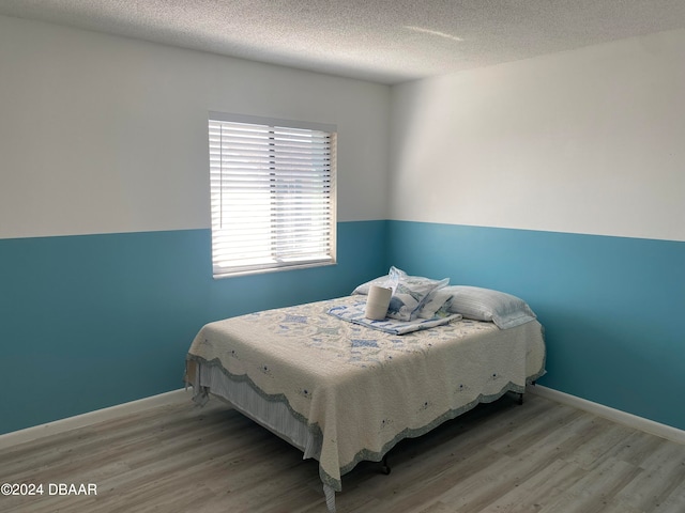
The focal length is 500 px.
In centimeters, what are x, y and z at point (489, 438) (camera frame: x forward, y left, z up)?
(311, -91, -113)

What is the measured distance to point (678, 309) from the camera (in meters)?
3.07

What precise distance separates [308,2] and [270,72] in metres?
1.39

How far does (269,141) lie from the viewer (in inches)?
158

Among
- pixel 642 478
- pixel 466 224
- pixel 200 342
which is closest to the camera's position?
pixel 642 478

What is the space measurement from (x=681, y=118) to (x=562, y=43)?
0.86m

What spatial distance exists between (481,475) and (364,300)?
157cm

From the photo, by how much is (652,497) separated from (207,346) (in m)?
2.62

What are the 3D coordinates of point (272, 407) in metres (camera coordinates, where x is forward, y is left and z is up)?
(2.77, 0.39, -0.83)

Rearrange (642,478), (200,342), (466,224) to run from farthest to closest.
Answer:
(466,224) → (200,342) → (642,478)

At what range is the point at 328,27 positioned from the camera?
2977mm

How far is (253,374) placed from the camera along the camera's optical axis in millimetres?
2889

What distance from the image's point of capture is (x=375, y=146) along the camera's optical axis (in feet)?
15.4

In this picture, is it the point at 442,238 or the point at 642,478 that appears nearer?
the point at 642,478

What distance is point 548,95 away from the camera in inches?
142

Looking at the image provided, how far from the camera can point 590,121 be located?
3396mm

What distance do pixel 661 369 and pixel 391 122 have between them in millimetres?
2992

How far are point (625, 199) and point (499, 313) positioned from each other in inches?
42.9

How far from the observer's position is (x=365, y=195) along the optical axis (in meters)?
4.68

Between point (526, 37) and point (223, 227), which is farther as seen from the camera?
point (223, 227)

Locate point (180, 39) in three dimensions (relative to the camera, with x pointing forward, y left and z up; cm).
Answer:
(324, 104, 140)

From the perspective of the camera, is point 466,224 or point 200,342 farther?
point 466,224

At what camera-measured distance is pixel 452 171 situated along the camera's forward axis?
14.0 feet
